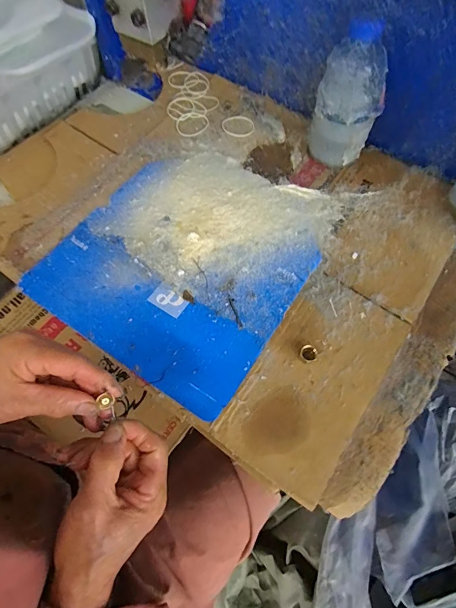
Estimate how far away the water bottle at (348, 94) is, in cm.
48.2
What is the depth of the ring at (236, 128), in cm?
57.6
